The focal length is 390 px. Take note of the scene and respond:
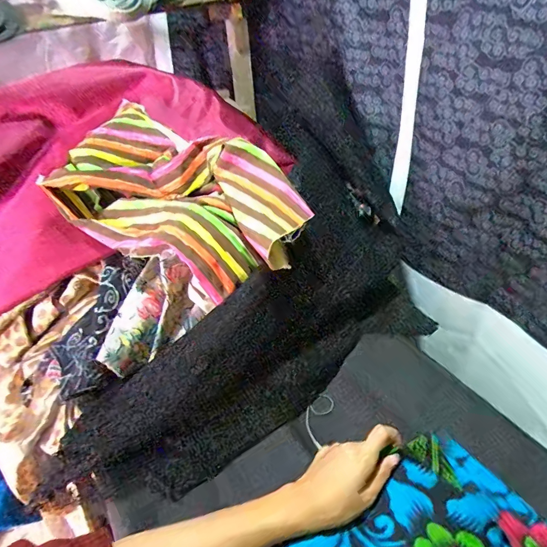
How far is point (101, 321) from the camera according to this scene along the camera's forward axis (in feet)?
1.774

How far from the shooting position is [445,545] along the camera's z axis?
37.2 cm

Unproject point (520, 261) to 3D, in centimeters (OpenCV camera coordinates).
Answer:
(39.6, -1.9, 62.4)

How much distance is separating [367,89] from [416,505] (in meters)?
0.650

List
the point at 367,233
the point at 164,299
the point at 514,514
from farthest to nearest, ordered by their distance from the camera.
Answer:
the point at 367,233
the point at 164,299
the point at 514,514

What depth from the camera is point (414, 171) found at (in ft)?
2.327

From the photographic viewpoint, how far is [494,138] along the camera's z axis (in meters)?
0.569

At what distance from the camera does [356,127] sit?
753 mm

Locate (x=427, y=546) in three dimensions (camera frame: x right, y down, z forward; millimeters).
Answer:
(147, 262, 372)

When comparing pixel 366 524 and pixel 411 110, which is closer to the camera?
pixel 366 524

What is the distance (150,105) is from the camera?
0.703m

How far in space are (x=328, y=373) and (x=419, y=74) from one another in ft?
1.621

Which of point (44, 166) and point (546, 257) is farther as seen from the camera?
point (44, 166)

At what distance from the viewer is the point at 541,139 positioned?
0.530 m

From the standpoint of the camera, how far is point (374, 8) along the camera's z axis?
2.058 ft

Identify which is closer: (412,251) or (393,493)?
(393,493)

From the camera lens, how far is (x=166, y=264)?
1.742ft

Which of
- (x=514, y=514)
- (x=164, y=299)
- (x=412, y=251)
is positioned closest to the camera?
(x=514, y=514)

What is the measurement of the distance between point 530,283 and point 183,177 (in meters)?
0.562

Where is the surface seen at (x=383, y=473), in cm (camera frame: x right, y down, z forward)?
(11.8, 21.4, 41.6)

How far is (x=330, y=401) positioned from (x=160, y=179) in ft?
1.353

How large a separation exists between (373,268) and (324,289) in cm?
11.2

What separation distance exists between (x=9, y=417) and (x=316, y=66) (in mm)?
859
